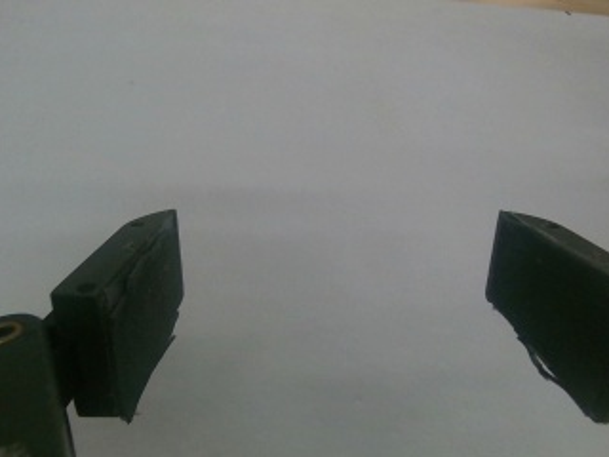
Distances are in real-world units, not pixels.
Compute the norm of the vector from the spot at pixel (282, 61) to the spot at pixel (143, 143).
approximately 9.6 cm
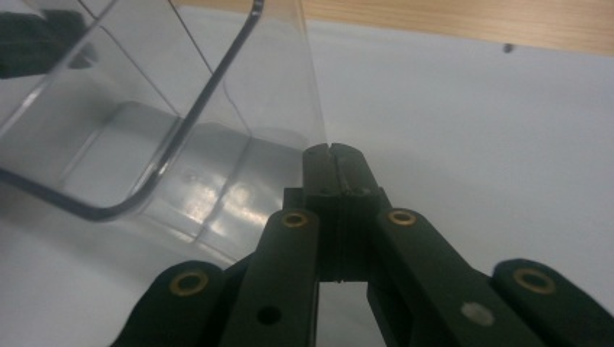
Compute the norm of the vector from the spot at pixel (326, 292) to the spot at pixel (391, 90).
approximately 9.4 cm
